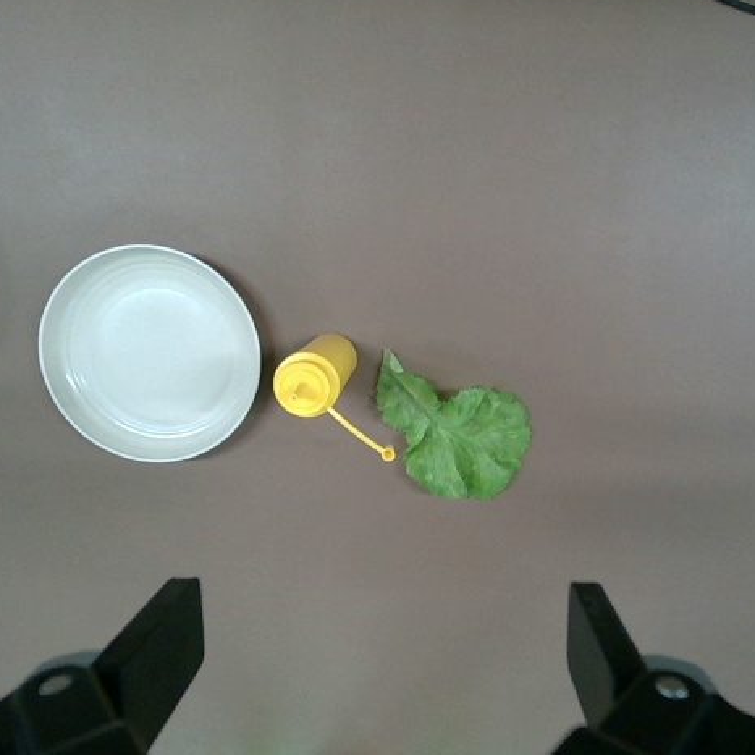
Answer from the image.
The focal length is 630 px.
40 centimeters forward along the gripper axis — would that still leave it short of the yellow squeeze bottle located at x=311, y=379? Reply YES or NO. NO
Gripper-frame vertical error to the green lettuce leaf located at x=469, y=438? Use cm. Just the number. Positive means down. 5.3
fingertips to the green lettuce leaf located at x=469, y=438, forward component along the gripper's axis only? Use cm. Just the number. 41.5
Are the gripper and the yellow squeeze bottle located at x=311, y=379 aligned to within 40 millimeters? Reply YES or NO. NO
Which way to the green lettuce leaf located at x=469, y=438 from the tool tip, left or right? right
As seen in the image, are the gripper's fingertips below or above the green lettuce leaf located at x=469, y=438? below
